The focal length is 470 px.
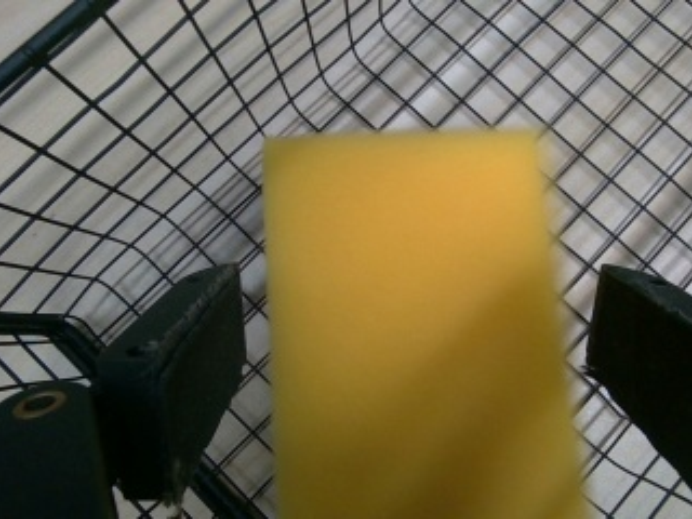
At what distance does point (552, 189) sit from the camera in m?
0.143

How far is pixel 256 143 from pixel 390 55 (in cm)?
5.2

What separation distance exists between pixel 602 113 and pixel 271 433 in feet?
0.469

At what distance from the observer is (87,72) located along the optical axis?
157 millimetres

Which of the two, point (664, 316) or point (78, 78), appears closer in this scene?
point (664, 316)

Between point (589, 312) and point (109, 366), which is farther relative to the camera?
point (589, 312)

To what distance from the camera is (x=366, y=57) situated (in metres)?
0.153

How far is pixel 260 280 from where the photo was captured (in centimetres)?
14.4

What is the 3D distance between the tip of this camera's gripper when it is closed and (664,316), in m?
0.053

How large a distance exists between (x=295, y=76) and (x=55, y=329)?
4.10 inches

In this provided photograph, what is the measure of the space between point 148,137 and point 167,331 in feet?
0.339

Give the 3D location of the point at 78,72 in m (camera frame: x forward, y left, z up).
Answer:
(0.157, 0.086, 0.061)

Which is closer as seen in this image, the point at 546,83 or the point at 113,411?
the point at 113,411

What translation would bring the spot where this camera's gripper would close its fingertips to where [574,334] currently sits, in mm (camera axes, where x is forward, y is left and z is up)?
(24, -52, -15)

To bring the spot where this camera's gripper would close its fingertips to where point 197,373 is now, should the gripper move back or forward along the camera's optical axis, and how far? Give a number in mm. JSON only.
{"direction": "back", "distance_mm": 38}

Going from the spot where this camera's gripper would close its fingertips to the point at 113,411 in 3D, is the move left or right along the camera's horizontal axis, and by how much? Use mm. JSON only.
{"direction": "left", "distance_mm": 48}

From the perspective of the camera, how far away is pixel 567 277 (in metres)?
0.139

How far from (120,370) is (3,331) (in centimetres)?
8.2

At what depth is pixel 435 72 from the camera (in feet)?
0.491

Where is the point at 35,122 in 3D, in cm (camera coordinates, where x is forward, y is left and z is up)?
(15.5, 9.9, 4.4)

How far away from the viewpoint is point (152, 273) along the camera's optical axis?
0.146 meters

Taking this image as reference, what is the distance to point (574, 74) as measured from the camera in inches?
5.82

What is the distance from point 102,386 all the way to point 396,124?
0.376ft

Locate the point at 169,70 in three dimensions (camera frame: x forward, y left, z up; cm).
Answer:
(15.6, 5.7, 6.2)

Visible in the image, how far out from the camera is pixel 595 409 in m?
0.133
